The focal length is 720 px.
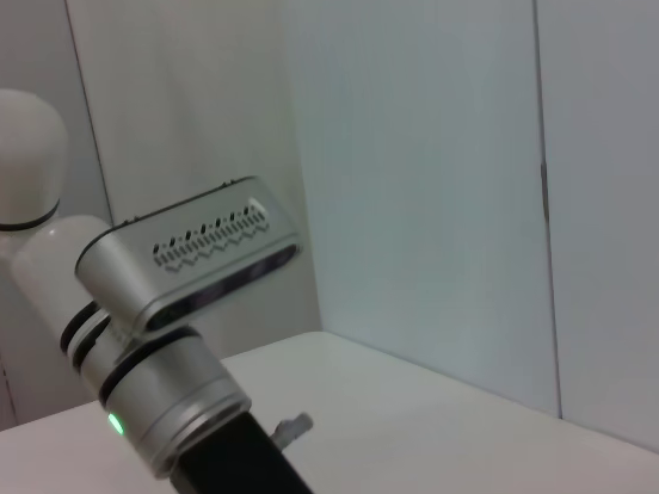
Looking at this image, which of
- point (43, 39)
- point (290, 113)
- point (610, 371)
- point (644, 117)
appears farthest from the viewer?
point (43, 39)

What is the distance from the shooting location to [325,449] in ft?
2.082

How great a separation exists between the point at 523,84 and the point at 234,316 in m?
1.067

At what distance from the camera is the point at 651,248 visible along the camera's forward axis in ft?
1.709

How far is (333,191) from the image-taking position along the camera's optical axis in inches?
34.01

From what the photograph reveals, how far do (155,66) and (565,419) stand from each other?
126.2cm

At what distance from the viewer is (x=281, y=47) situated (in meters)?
1.191

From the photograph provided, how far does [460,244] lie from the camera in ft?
2.272

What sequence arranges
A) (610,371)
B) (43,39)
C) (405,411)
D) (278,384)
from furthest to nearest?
(43,39)
(278,384)
(405,411)
(610,371)

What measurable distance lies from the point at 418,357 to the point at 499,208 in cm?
22.2

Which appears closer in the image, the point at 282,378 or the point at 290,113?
the point at 282,378

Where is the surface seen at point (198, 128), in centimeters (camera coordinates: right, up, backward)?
(-26.9, 24.5, -149.4)

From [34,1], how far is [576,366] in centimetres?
167.4

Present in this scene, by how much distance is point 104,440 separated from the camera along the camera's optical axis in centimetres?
70.5

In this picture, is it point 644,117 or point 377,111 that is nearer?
point 644,117

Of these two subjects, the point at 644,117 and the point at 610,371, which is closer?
the point at 644,117

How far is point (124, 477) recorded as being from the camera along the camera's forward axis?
630 mm

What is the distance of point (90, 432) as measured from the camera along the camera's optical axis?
2.387 ft

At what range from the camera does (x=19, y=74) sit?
1828 millimetres

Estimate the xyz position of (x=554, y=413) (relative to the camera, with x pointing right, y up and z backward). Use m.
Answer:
(0.197, -0.146, -0.636)

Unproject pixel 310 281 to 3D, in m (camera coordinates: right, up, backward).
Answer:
(-0.032, -0.060, -1.266)

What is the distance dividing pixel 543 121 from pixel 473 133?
81mm

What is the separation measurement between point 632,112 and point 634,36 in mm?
52
